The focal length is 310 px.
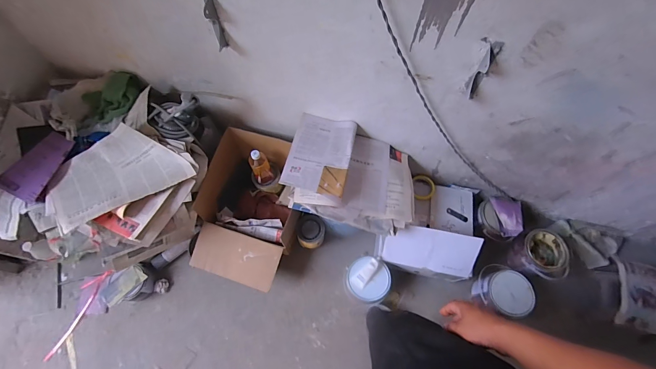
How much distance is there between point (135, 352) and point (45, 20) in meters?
1.176

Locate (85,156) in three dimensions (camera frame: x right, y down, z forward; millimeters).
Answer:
(-793, -90, 1017)

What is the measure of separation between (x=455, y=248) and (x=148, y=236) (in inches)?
40.32

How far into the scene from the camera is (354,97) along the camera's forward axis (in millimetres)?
969

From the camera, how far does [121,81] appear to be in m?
1.074

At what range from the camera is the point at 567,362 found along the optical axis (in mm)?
354

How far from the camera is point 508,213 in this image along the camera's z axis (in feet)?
3.916

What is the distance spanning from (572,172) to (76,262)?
1912 mm

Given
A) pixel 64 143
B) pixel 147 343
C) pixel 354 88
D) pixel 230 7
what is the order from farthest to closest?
pixel 147 343, pixel 64 143, pixel 354 88, pixel 230 7

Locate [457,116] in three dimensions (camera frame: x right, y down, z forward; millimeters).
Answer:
(384, -202, 922)

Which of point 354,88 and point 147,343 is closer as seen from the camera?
point 354,88

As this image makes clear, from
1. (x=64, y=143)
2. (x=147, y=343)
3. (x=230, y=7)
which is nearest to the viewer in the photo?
(x=230, y=7)

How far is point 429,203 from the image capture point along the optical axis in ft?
4.029

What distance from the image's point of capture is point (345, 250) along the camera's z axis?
132.5 centimetres

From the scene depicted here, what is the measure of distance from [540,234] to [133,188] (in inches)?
60.16

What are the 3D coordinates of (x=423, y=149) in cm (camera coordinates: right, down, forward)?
(34.0, -12.3, 110.9)

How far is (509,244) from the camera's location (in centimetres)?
126.7

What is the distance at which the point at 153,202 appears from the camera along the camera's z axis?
974 millimetres

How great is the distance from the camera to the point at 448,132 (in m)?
1.009

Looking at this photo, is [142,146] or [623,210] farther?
[623,210]

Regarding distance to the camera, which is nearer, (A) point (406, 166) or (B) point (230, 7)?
(B) point (230, 7)

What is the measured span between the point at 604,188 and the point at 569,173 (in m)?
0.152

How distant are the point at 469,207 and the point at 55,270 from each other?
5.543 ft
